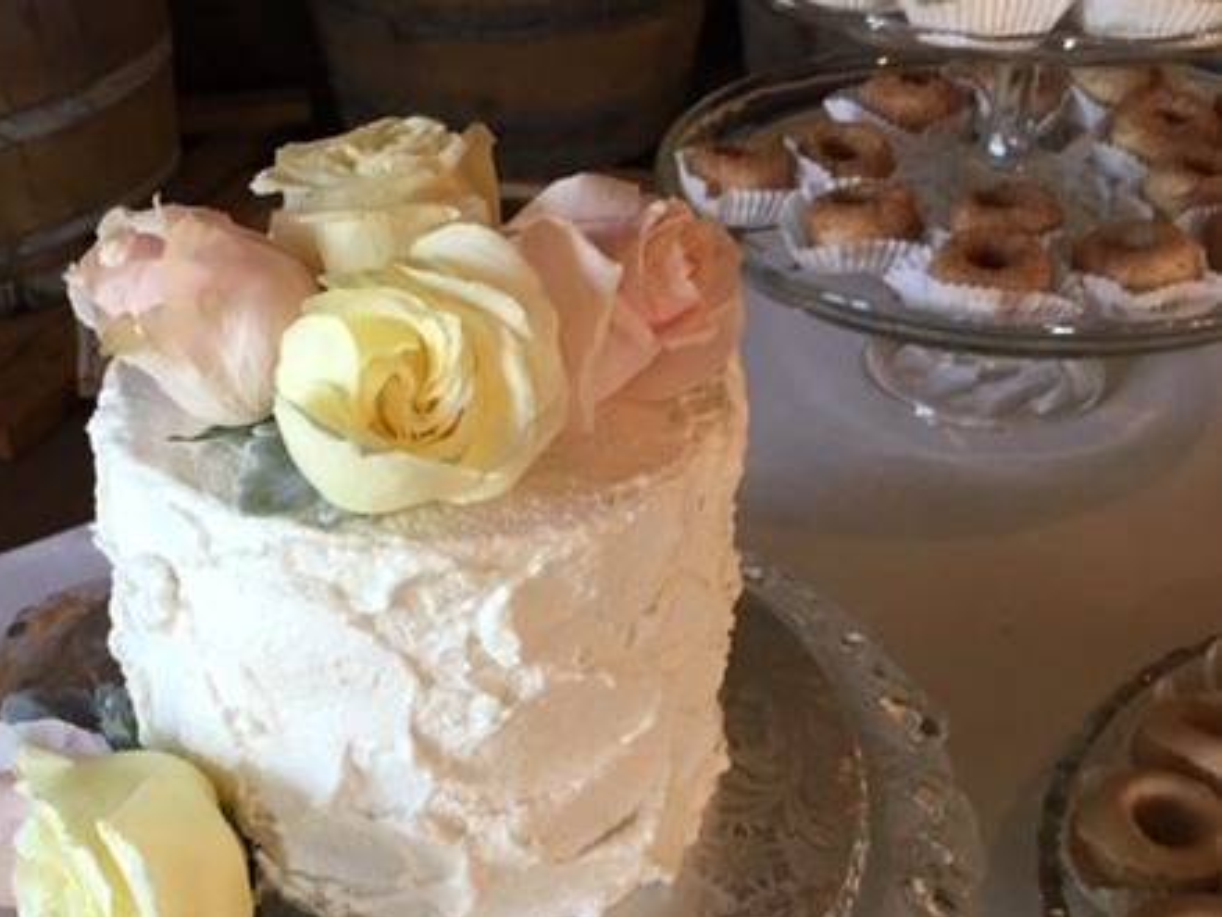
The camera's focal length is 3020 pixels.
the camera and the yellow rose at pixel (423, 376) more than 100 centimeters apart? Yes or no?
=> no
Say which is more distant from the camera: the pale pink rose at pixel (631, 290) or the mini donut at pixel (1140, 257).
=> Measured from the camera, the farther of the pale pink rose at pixel (631, 290) and the mini donut at pixel (1140, 257) is the mini donut.
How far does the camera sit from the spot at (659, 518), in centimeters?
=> Relative to the camera, the spot at (659, 518) sits at a depth of 70.8 centimeters.
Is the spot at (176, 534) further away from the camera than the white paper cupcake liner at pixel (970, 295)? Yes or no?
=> no
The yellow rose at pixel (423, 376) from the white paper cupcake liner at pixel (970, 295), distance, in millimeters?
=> Taking depth into account, the yellow rose at pixel (423, 376) and the white paper cupcake liner at pixel (970, 295) are 440 millimeters apart.
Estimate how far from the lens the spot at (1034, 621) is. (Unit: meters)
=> From the viewpoint of this photo, the spot at (1034, 621) is 0.958 meters away.
